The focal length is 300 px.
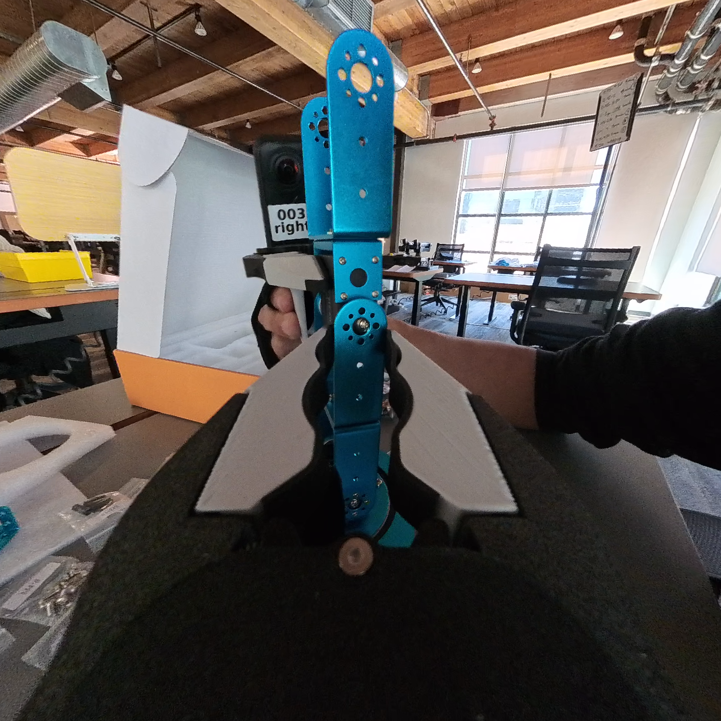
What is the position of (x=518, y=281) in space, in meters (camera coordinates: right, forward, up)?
(1.119, 2.148, 0.559)

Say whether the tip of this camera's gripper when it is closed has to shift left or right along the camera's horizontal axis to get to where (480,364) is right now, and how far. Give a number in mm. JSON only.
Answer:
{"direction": "right", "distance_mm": 145}

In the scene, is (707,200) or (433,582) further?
(707,200)

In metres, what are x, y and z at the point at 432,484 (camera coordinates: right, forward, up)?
(0.016, 0.067, -0.028)

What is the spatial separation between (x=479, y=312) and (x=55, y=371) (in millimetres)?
4694

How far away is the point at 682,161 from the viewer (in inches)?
165.54

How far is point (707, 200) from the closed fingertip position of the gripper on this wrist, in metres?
6.18

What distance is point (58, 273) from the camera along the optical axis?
44.40 inches

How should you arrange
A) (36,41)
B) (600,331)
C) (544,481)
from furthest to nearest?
(36,41) > (600,331) > (544,481)

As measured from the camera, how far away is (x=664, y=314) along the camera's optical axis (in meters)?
0.28

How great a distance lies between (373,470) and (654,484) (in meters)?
0.35

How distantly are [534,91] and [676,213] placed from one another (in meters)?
2.75

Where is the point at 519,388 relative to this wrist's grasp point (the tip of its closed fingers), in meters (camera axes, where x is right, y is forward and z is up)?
(0.191, 0.211, -0.049)

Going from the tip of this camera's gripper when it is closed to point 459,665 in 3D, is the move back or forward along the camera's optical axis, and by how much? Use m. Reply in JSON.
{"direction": "back", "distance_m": 0.112}

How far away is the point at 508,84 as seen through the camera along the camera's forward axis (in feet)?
14.26

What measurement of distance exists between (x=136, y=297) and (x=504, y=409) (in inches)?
18.49

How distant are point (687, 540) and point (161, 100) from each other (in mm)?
7295

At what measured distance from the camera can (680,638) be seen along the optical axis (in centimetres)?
19.4

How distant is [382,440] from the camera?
377mm

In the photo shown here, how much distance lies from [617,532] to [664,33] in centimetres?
577.2

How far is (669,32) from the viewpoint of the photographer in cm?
334.2

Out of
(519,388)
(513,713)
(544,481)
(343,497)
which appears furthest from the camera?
(519,388)

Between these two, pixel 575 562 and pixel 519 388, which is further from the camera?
pixel 519 388

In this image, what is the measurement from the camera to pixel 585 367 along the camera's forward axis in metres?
0.32

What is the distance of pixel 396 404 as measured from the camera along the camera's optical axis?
0.11 meters

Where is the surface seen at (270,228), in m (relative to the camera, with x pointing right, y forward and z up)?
(-0.079, 0.266, 0.116)

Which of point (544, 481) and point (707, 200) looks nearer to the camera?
point (544, 481)
